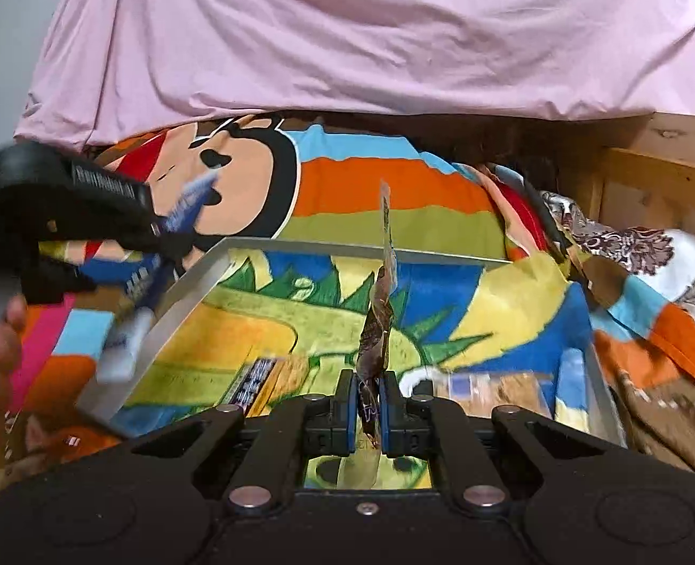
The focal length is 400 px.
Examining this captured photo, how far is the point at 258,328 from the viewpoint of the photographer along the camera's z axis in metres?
0.35

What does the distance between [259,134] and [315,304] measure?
1.008ft

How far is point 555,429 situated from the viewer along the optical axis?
77 millimetres

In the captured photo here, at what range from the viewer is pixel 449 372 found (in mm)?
272

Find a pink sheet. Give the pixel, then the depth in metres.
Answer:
(390,13), 0.505 metres

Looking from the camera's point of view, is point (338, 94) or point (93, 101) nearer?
point (338, 94)

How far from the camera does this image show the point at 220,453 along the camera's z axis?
0.07 metres

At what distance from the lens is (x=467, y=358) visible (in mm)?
300

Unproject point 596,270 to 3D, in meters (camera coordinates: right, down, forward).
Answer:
(0.257, -0.013, 0.355)

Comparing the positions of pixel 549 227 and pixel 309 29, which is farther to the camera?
pixel 309 29

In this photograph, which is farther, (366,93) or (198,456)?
(366,93)

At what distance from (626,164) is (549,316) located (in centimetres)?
35.7

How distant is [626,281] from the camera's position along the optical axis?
1.028ft

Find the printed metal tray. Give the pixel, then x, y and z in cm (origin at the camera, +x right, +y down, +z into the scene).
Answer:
(192,285), at (-15.4, 0.3, 37.6)

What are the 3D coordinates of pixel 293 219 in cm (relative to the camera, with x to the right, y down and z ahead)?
(-6.3, -7.3, 45.7)

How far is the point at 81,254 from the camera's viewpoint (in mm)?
390

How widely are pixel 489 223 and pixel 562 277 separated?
15.2 centimetres

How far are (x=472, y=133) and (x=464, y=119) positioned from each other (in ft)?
0.14

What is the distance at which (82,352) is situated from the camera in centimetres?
30.3

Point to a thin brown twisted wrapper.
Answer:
[376,333]
